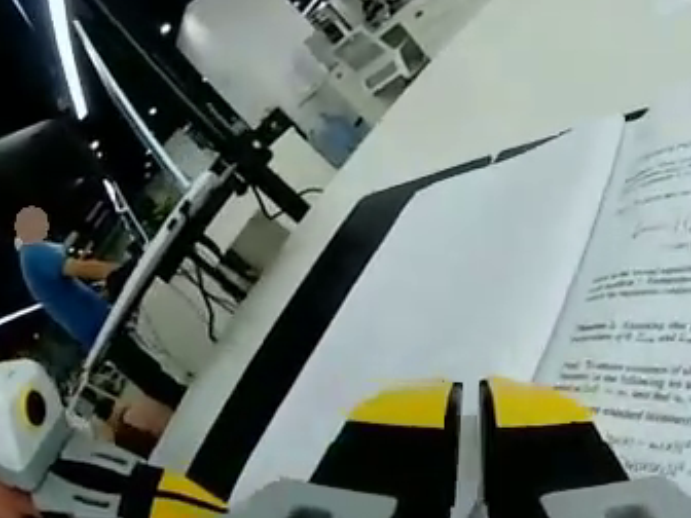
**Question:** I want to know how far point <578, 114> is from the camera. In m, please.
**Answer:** around 0.220 m

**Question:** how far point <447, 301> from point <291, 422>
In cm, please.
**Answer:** around 12.3 cm

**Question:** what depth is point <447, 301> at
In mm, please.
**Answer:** around 203 mm

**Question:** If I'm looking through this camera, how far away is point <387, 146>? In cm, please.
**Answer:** around 50.2 cm

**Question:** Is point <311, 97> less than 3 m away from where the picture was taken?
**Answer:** no

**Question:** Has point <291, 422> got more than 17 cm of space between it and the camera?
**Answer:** yes

